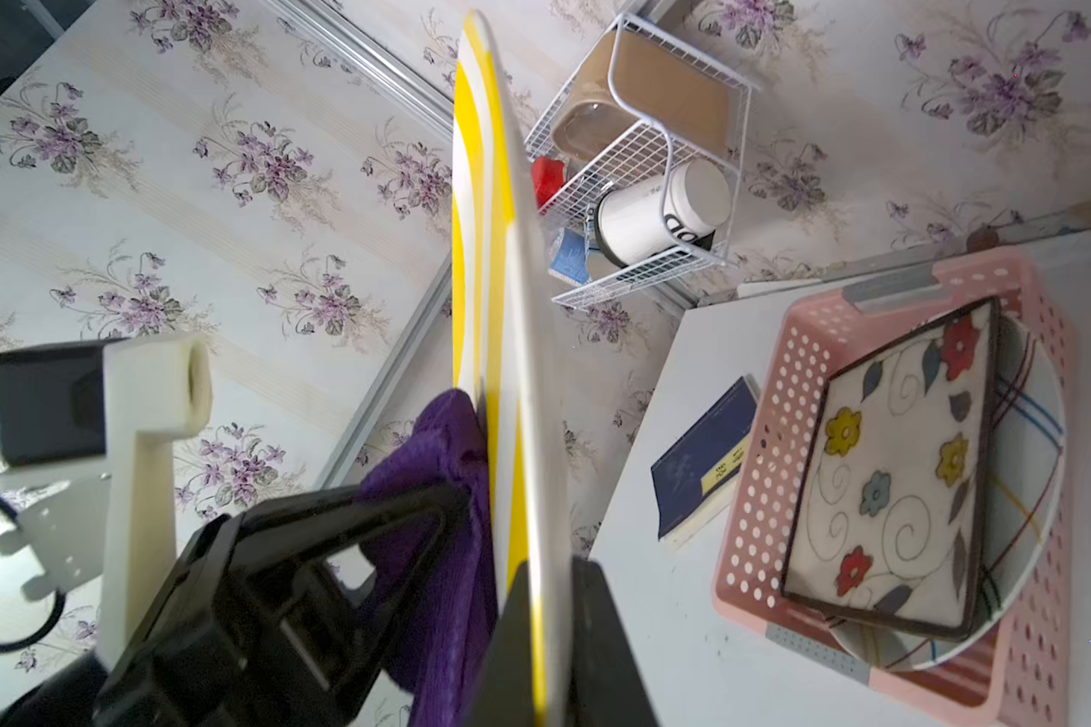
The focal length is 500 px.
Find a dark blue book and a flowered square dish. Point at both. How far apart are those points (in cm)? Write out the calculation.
Dark blue book: pixel (696, 473), depth ≈ 63.3 cm
Flowered square dish: pixel (880, 563), depth ≈ 35.4 cm
Gap across the image ≈ 5.7 cm
Depth gap = 63.3 - 35.4 = 27.9 cm
Straight-line distance = √(gap across the image² + depth gap²) = √(5.7² + 27.9²) = 28.5 cm
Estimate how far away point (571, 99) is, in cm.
47.2
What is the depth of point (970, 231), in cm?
51.7
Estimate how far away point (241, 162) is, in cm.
68.6
